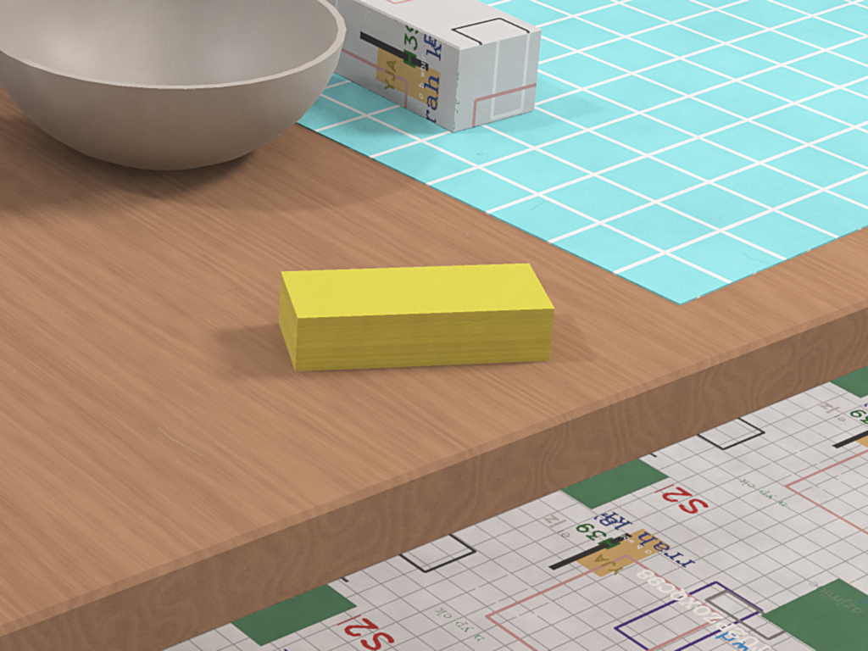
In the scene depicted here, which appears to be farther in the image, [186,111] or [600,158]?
[600,158]

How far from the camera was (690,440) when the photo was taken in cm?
206.2

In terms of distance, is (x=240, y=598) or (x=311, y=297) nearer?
(x=240, y=598)

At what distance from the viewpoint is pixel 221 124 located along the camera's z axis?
2.895ft

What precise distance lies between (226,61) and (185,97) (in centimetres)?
11.7

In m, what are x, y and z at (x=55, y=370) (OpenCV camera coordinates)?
(-0.121, 0.014, 0.777)

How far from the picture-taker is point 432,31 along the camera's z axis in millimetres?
969

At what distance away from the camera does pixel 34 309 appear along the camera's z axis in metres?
0.813

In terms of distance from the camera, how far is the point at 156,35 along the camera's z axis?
0.988m

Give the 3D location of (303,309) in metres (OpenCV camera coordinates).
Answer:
(-0.042, -0.005, 0.783)

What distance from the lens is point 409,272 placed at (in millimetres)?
813

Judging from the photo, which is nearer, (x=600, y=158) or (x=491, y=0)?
(x=600, y=158)

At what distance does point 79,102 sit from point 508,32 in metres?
0.190

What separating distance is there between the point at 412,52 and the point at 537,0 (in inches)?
6.26

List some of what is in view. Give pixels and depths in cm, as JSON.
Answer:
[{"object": "block", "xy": [414, 316], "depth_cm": 78.7}]

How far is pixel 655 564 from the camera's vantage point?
1883mm

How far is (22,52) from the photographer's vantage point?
3.116 ft

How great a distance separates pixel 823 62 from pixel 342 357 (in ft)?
1.220
